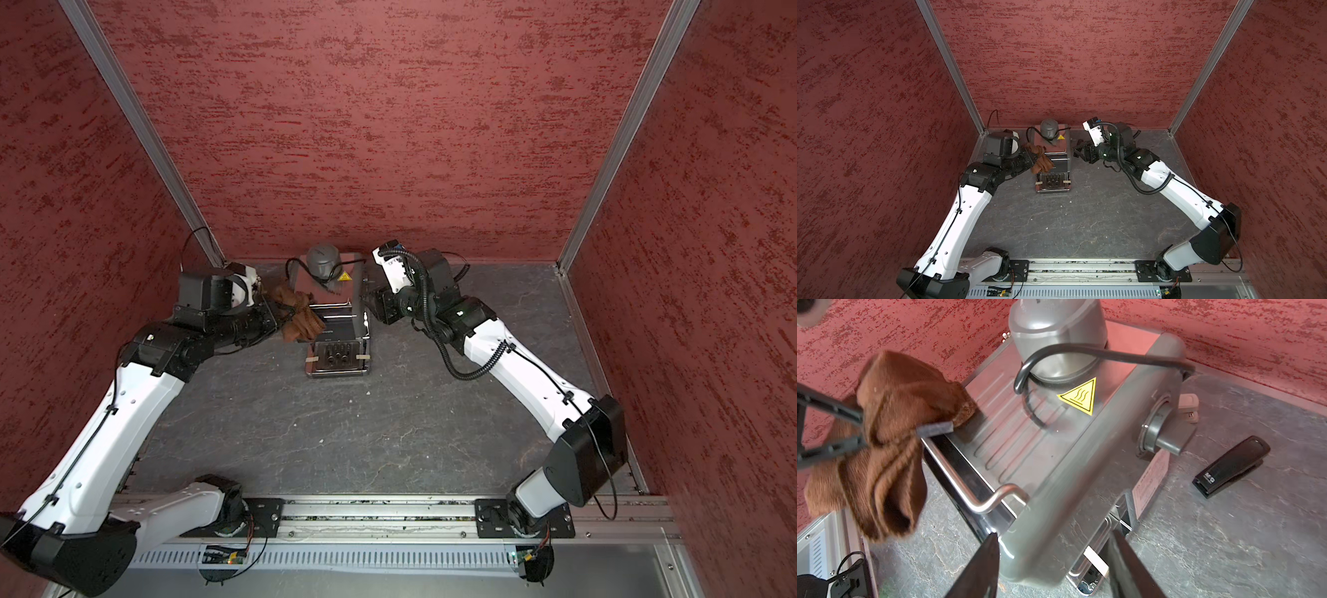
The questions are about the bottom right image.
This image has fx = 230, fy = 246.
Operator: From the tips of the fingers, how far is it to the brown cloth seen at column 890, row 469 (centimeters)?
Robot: Approximately 13.2 centimeters.
